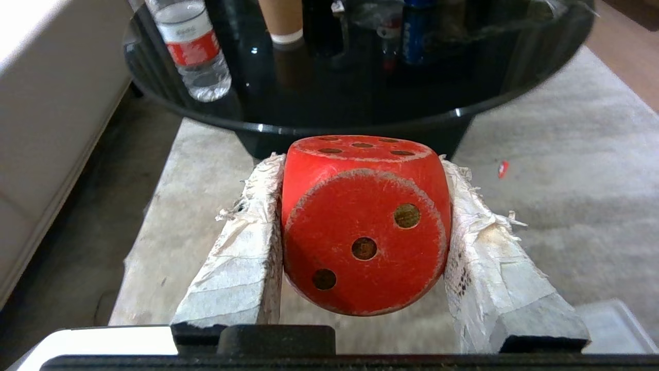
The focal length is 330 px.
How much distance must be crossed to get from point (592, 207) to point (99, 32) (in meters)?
1.425

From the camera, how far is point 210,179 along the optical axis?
3.261 ft

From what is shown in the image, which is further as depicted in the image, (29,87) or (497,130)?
(497,130)

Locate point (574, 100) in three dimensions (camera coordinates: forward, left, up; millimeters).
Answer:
(1065, -799, 286)

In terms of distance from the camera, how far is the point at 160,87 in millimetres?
543

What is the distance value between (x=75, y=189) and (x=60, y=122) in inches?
11.92

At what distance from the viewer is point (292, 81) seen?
520 mm

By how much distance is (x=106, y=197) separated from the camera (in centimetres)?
98.7

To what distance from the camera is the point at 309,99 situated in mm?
483

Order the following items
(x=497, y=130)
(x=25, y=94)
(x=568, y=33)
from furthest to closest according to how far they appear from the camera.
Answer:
(x=497, y=130), (x=25, y=94), (x=568, y=33)

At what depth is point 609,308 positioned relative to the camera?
659 mm

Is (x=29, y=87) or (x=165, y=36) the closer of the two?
(x=165, y=36)

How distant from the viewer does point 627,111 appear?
3.327ft

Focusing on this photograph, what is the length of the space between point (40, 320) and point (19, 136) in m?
0.424

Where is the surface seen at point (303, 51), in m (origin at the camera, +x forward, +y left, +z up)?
(0.578, 0.046, 0.239)

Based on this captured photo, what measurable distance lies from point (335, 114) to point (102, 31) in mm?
928

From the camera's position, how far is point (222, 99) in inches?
19.90

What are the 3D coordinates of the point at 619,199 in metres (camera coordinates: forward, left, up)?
(0.818, -0.727, -0.028)

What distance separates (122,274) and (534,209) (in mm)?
1044

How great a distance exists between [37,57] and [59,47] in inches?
3.26

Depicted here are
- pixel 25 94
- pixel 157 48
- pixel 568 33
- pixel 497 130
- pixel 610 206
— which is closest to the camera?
pixel 568 33

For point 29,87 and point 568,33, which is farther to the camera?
point 29,87

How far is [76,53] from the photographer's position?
865 millimetres
